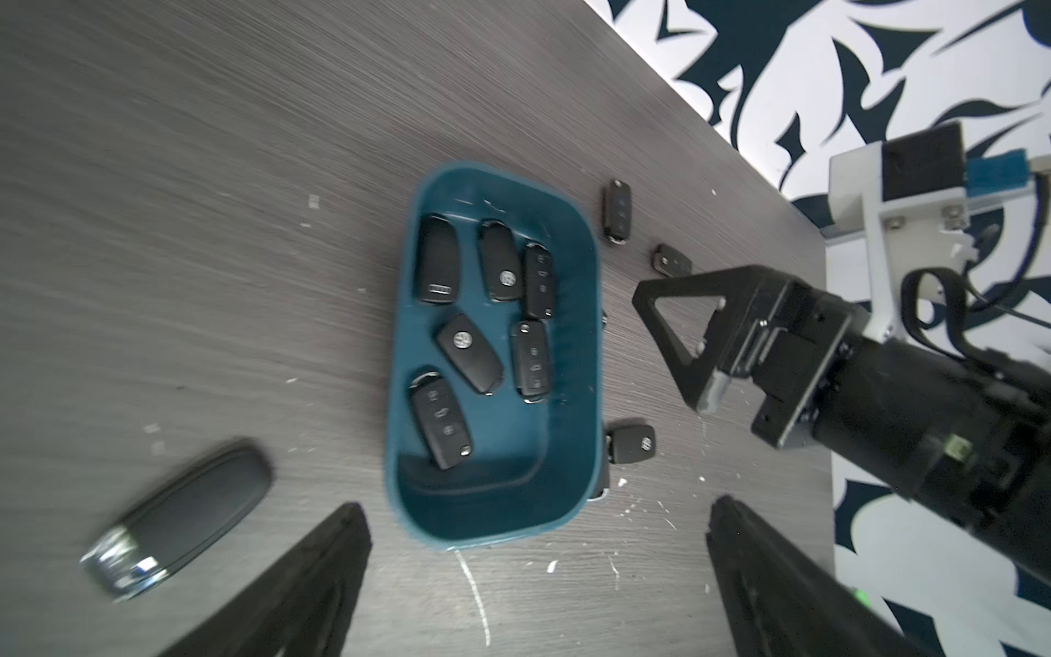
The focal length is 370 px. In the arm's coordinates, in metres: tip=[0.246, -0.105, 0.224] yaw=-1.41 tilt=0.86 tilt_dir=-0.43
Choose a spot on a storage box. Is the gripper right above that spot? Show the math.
Storage box: pixel (488, 514)
Spot straight below the gripper: (377, 445)
Gap right in the image ≈ 0.071 m
Gap up in the image ≈ -0.045 m
Image right, in the arm's axes = (cos(yaw), sin(yaw)) = (cos(-1.41), sin(-1.41)) = (0.160, -0.987)
Image up, in the arm's axes = (-sin(yaw), cos(yaw)) = (0.987, 0.160)
Move = gap right · image right + gap up · image up = 0.071 · (0.160, -0.987) + (-0.045) · (0.987, 0.160) = (-0.033, -0.077) m
Goal = tip + move = (0.246, -0.105) + (-0.033, -0.077) = (0.213, -0.182) m
Distance to move = √((-0.033)² + (-0.077)²) = 0.084 m
Lined up (within 0.02 m)? 0.084 ≥ 0.02, so no
